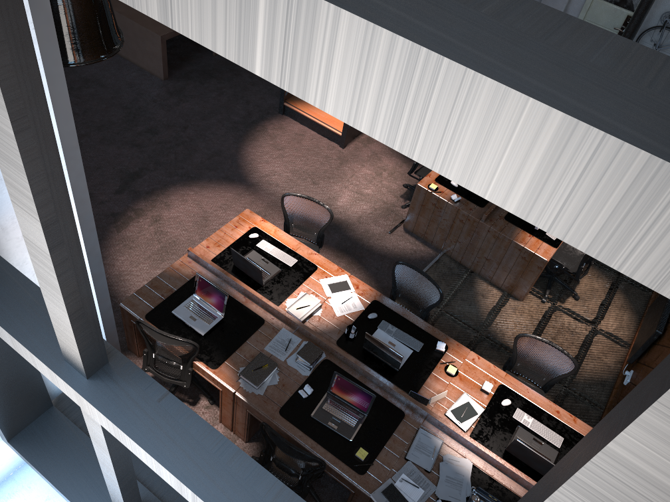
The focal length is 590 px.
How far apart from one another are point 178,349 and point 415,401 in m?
2.07

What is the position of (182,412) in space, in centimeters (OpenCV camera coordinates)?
(-26, 28, 102)

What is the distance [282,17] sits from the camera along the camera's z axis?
0.31 meters

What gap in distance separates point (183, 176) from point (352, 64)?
761 centimetres

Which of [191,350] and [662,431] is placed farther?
[191,350]

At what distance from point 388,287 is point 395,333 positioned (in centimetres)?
141

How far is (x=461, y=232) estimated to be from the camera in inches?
277

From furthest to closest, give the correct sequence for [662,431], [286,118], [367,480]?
[286,118] > [367,480] > [662,431]

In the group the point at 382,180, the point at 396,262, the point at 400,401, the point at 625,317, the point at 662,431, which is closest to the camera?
the point at 662,431

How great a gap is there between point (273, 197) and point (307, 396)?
335 cm

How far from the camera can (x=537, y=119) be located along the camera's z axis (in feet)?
0.86

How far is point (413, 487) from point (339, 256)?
10.3 feet

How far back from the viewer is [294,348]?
206 inches

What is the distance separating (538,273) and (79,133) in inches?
241

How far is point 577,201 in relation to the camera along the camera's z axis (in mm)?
271

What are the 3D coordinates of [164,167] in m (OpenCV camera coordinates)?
(-2.22, -1.10, 7.67)

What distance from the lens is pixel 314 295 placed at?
18.6ft

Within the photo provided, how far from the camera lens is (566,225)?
28 cm

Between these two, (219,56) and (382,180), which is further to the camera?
(219,56)

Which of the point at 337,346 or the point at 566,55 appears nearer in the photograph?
the point at 566,55

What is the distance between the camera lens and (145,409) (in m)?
1.02

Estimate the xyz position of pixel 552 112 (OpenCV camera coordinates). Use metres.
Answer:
(0.09, -0.06, 0.25)

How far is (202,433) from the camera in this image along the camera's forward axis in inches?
39.4
